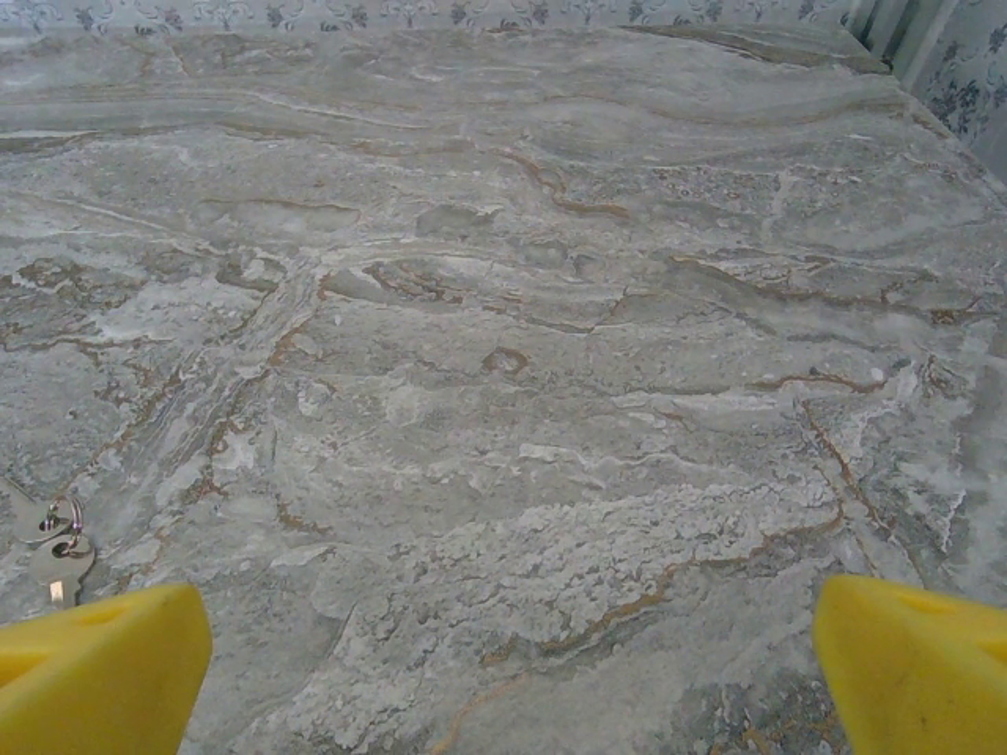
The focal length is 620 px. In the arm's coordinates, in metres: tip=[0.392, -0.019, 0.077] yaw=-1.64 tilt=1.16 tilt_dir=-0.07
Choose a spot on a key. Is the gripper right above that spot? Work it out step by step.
Key: at (60, 560)
Where the gripper would land: (509, 711)
Error right in the image: about -0.119 m
Error up in the image: about 0.035 m
Image right, in the arm's axes = (cos(yaw), sin(yaw)) = (cos(-1.64), sin(-1.64)) = (-0.069, -0.998)
Image up, in the arm's axes = (-sin(yaw), cos(yaw)) = (0.998, -0.069)
Move = error right * image right + error up * image up = -0.119 * (-0.069, -0.998) + 0.035 * (0.998, -0.069) = (0.043, 0.116) m
New position = tip + move = (0.392, -0.019) + (0.043, 0.116) = (0.435, 0.097) m
Distance to move = sqrt(0.043^2 + 0.116^2) = 0.124 m
Lined up (within 0.02 m)? 0.124 >= 0.02, so no
